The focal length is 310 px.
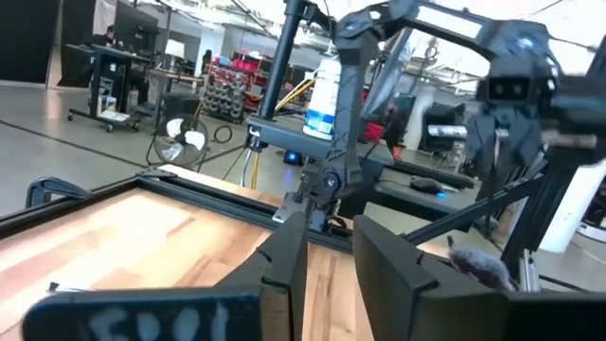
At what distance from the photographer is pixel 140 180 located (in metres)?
0.604

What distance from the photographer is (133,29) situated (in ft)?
12.402

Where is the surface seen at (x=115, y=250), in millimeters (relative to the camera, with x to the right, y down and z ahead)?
(-255, 104, 408)

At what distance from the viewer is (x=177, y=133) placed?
10.069 ft

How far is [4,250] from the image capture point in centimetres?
35.5

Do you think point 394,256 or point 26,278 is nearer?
point 394,256

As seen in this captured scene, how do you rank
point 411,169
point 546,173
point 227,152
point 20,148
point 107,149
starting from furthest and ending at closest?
point 227,152 → point 107,149 → point 20,148 → point 411,169 → point 546,173

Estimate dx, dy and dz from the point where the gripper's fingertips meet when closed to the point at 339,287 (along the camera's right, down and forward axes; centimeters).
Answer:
(4.1, 15.4, 35.5)

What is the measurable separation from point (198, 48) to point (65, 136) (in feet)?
7.308

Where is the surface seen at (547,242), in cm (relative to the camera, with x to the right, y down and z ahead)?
(266.8, 76.8, 334.1)

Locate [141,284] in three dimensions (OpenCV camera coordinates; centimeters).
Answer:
(-19.4, 13.2, 36.0)

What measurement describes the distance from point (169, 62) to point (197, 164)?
1.944m

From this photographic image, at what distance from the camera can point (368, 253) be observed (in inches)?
3.35

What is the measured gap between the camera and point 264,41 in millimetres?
4538

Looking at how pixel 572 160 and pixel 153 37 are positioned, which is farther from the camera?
pixel 153 37

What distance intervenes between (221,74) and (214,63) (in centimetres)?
17.5

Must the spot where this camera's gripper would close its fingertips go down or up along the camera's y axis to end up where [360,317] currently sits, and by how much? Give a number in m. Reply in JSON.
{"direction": "down", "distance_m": 0.174}

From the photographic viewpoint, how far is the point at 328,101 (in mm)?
858

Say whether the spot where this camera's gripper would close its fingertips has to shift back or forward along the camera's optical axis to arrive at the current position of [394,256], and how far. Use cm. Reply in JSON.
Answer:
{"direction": "back", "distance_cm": 3.6}

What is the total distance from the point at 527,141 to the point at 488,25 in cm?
19.2

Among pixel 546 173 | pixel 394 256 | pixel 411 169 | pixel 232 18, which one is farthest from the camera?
pixel 232 18

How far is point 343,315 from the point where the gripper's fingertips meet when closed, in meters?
0.341

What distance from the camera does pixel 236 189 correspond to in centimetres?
71.3

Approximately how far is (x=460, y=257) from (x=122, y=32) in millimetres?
4498

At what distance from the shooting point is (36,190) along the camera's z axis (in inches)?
18.02

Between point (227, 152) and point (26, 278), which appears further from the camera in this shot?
point (227, 152)

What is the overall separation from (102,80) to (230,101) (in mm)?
1663
